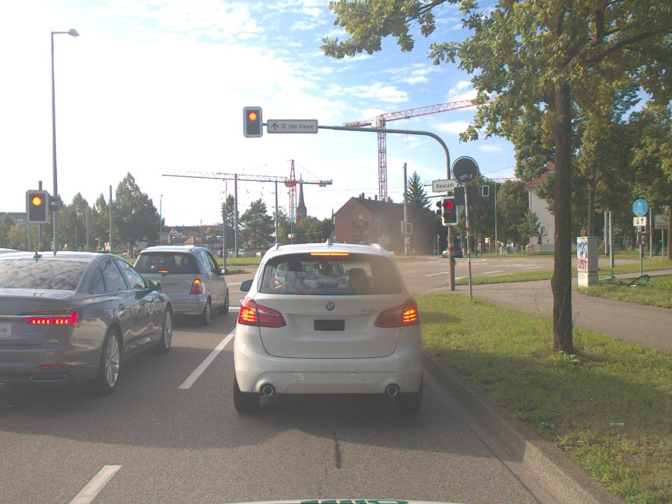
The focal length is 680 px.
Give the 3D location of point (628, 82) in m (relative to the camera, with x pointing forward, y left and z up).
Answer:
(10.17, -4.33, 2.41)

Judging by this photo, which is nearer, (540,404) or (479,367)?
(540,404)

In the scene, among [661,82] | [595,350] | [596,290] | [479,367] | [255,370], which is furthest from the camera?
[596,290]

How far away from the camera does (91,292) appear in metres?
6.91

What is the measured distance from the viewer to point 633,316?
1285 cm

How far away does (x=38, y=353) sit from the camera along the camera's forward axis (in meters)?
6.12

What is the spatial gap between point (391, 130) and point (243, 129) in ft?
16.9

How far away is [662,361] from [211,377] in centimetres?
527

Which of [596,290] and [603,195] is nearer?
[596,290]

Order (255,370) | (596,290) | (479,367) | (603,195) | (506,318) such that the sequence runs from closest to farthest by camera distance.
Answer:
(255,370) → (479,367) → (506,318) → (596,290) → (603,195)

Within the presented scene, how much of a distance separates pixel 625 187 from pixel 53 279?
31.9 m

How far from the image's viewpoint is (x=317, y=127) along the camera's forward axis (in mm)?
23492

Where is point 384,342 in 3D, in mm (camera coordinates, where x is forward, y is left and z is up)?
(5861, -420, -744)

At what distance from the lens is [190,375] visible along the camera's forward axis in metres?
8.33

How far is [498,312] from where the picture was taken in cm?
1386

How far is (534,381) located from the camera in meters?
6.90

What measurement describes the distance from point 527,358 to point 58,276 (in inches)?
208

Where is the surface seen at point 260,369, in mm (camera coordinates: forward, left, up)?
(5797, 649, -961)

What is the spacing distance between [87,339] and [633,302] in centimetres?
1321

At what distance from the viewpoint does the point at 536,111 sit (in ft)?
33.6

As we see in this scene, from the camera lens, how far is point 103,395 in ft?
22.9

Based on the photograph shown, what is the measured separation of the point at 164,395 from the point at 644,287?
55.1 ft

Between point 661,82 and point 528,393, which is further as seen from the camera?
point 661,82
